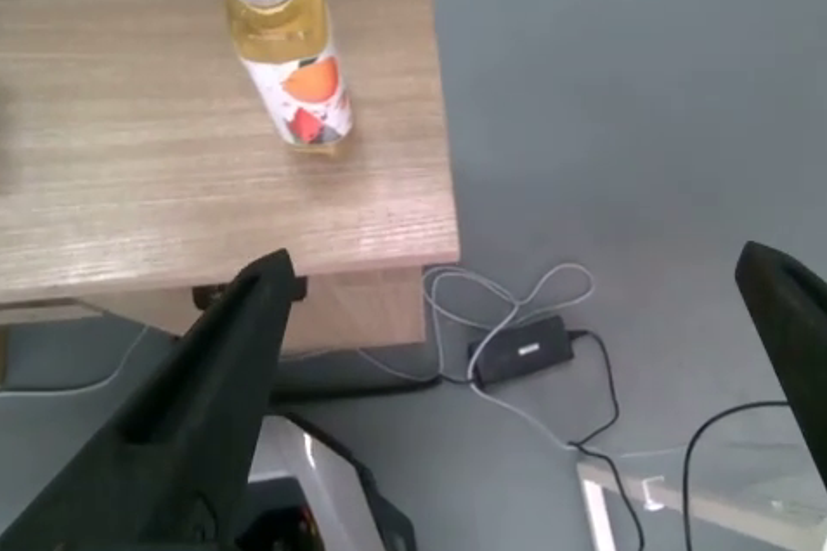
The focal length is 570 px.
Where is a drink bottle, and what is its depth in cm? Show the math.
Position in the image: (292, 63)
Edges: (250, 75), (337, 55)
Apparent size = sqrt((337 - 250)^2 + (75 - 55)^2) = 89 px
True size ≈ 5.6 cm
Distance from the camera = focal length * true size / apparent size = 570 * 5.6 / 89 = 35.9 cm
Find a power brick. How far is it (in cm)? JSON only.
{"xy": [526, 347], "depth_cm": 117.4}
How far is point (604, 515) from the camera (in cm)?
112.6
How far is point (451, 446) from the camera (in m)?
1.151
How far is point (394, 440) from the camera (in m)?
1.145
